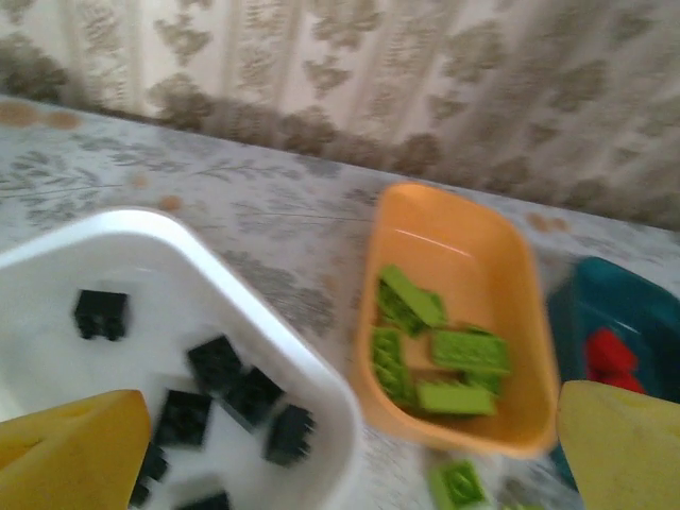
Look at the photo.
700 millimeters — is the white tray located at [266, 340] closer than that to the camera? Yes.
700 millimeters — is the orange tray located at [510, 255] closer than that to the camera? Yes.
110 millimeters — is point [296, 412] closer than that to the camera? No.
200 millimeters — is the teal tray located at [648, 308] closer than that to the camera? No.
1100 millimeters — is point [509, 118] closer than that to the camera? Yes.
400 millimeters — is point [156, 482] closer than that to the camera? Yes.
